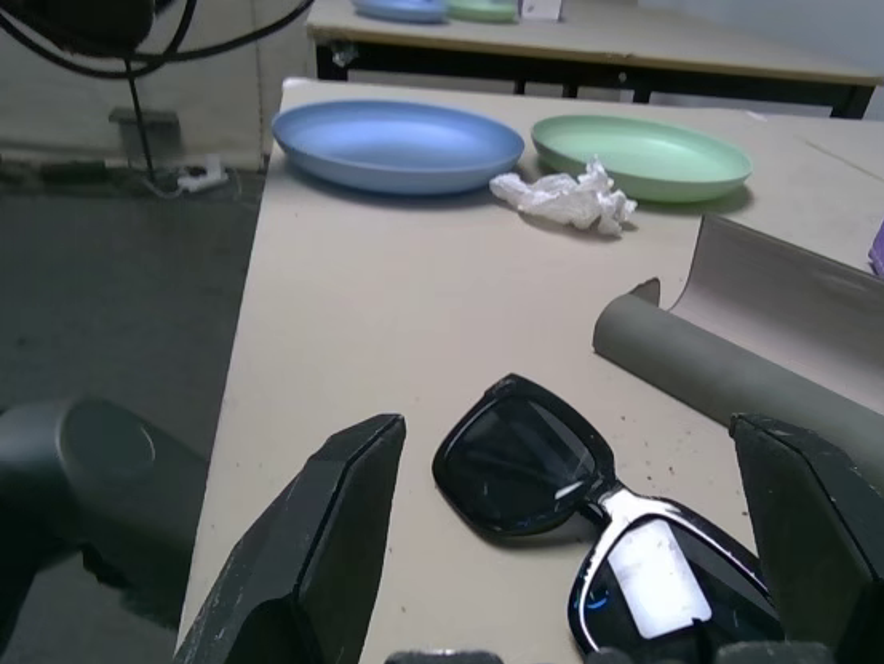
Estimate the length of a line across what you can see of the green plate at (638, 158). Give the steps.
Physical size: about 17.8 cm
Endpoints: (535, 144), (749, 175)
Apparent size = sqrt((749 - 535)^2 + (175 - 144)^2) = 216 px
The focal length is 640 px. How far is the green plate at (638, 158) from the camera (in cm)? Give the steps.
Depth = focal length * physical size / apparent size = 640 * 17.8 / 216 = 52.7 cm
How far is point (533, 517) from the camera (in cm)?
19.7
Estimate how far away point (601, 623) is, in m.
0.17
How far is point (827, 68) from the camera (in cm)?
135.2
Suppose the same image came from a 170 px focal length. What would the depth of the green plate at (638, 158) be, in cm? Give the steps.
Depth = focal length * physical size / apparent size = 170 * 17.8 / 216 = 14.0 cm
